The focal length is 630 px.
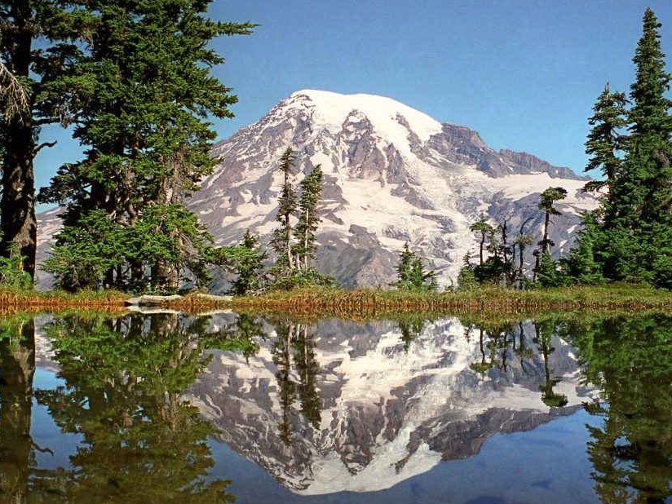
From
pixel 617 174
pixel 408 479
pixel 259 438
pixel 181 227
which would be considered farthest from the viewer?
pixel 617 174

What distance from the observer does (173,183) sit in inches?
1333

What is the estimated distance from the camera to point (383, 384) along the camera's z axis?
1080cm

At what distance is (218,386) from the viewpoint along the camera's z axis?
985cm

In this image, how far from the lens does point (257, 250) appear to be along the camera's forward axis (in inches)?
1467

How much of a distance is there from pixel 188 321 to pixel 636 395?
1675cm

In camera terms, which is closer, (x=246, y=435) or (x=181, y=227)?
(x=246, y=435)

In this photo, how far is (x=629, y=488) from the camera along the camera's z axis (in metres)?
5.45

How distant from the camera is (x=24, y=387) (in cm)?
922

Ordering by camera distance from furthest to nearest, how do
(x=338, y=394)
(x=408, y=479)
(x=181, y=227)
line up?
(x=181, y=227)
(x=338, y=394)
(x=408, y=479)

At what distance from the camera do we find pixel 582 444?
7.05 metres

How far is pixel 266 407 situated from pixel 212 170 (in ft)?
100.0

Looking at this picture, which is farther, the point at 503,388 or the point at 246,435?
the point at 503,388

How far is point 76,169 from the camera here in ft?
107

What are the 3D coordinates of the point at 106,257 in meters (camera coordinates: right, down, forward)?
(-11.49, 0.25, 31.97)

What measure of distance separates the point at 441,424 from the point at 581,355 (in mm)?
7880

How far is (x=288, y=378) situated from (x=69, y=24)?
25.5 m

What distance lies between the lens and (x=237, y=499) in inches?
207

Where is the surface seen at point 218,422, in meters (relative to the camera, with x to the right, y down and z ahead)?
(-1.40, 2.01, 7.62)

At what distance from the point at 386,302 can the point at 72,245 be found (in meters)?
16.3

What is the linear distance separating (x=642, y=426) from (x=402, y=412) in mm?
2937

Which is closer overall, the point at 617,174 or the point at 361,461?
the point at 361,461

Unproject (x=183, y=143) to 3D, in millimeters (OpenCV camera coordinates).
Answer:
(-8134, -5801, 33643)
